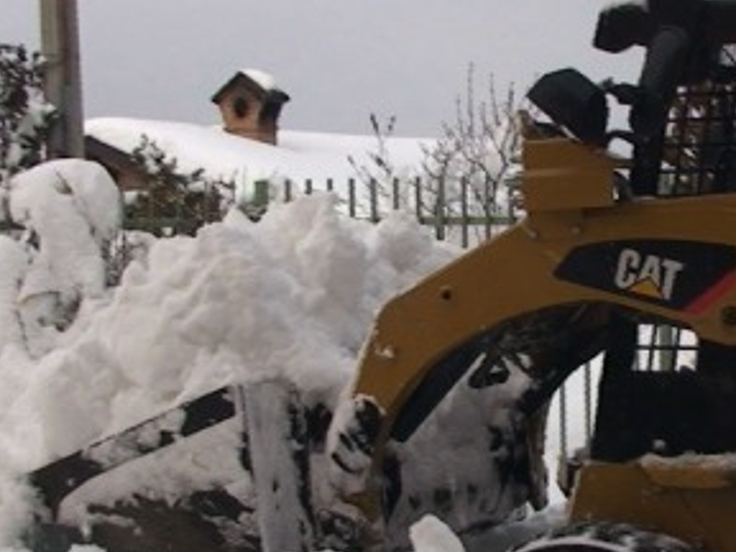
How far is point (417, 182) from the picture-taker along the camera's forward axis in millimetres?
11134

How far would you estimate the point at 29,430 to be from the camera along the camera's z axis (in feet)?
20.2

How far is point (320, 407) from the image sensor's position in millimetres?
5491

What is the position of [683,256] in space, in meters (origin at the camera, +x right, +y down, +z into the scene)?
(0.91, -0.06, 4.43)

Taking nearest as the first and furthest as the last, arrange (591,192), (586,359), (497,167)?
1. (591,192)
2. (586,359)
3. (497,167)

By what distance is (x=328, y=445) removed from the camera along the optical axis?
5.22 meters

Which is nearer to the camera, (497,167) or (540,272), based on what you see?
(540,272)

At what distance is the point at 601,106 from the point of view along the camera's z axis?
14.9 ft

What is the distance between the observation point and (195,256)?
6.15 m

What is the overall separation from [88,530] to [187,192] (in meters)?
7.71

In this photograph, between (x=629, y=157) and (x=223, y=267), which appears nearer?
(x=629, y=157)

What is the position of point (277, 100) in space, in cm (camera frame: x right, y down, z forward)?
(-265, -518, 4647)

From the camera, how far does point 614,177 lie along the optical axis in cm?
451

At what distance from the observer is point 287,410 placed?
535 cm

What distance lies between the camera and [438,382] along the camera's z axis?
201 inches

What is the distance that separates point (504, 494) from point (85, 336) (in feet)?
5.80

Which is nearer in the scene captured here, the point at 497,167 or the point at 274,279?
the point at 274,279

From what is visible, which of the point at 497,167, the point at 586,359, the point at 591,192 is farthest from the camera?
the point at 497,167

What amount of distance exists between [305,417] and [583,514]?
110 cm

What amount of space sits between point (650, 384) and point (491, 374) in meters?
0.97

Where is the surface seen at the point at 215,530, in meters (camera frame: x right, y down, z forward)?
(-0.51, 0.86, 5.32)

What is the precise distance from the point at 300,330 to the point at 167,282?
64 centimetres

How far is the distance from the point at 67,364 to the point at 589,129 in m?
2.50
